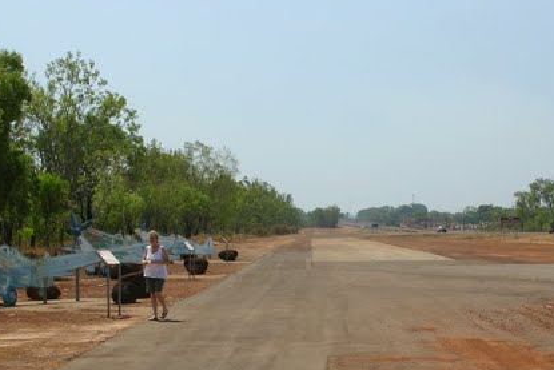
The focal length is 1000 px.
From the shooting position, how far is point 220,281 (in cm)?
3859

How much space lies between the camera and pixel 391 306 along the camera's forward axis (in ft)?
78.3

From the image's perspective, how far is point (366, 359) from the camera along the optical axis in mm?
14013

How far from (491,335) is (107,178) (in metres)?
39.1

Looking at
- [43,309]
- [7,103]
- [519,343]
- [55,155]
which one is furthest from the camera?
[55,155]

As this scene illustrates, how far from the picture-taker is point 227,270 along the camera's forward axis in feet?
162

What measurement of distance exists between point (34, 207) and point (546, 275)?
2488cm

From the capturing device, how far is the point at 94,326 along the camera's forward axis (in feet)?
64.9

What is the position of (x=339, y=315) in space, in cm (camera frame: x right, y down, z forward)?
(137, 285, 2149)

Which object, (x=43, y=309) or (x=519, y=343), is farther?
(x=43, y=309)

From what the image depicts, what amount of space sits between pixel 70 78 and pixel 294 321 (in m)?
31.2

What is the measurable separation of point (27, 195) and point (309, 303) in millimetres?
21571

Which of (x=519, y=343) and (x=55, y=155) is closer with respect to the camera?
(x=519, y=343)

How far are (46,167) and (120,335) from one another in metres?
33.7

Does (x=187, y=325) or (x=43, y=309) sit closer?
(x=187, y=325)

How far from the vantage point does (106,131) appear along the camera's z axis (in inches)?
1936

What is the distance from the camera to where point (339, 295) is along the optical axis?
2816 centimetres

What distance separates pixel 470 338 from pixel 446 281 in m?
18.4

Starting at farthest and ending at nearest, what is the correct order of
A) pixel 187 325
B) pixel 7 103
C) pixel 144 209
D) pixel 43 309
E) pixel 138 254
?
pixel 144 209 → pixel 7 103 → pixel 138 254 → pixel 43 309 → pixel 187 325

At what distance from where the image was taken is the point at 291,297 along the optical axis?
28020 millimetres

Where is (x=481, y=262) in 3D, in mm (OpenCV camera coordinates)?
(11170, 4236, 53810)

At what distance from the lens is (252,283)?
3574 cm

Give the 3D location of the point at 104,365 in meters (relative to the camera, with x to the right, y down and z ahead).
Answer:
(-2.35, 2.47, 13.63)
